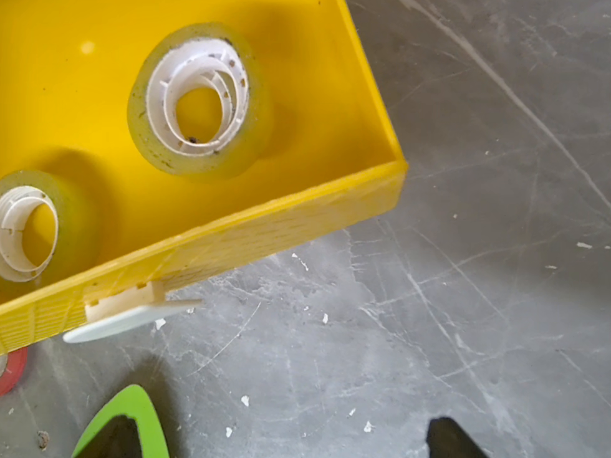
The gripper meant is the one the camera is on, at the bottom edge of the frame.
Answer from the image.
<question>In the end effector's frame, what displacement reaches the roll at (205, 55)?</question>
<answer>left by 2.5 centimeters, up by 6.4 centimeters, forward by 9.1 centimeters</answer>
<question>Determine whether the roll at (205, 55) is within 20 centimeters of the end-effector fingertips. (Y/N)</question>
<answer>Y</answer>
